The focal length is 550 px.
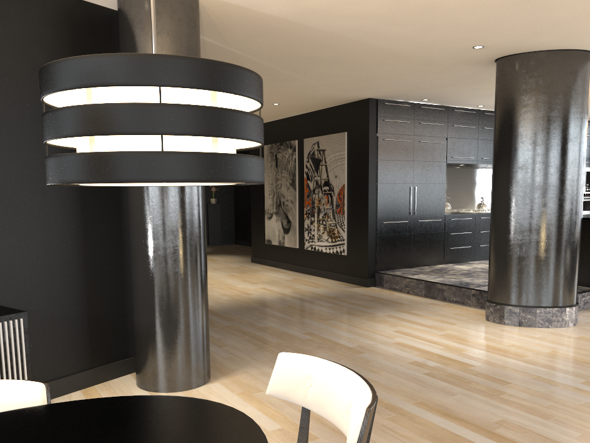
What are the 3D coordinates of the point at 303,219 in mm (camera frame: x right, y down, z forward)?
(141, -27, 9624)

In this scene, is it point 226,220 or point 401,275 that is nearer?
point 401,275

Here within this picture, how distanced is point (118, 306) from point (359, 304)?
137 inches

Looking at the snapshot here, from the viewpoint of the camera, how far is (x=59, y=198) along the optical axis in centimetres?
379

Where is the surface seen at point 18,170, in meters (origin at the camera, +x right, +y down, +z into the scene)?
(-1.77, -0.33, 3.56)

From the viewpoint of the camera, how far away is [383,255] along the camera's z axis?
8.27m

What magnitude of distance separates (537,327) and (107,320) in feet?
13.8

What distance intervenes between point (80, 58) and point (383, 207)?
7.29 meters

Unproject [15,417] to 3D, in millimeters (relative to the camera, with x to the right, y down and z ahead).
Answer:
(-794, 555, 1518)

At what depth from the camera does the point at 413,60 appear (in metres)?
5.83

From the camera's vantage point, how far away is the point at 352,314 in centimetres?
631

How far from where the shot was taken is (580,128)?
5543 millimetres

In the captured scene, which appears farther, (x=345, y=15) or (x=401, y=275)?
(x=401, y=275)

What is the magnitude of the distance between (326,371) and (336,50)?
4.13 meters

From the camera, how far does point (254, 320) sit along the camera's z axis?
607cm

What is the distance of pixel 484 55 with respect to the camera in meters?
5.68

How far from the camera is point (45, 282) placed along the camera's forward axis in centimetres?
371

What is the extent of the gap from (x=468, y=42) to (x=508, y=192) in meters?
1.54

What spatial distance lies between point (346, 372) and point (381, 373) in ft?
8.36

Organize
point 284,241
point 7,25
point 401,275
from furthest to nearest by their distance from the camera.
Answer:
1. point 284,241
2. point 401,275
3. point 7,25

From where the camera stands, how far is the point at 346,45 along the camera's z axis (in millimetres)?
5242

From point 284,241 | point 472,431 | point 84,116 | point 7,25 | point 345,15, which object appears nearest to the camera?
point 84,116

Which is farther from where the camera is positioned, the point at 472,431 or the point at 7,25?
the point at 7,25
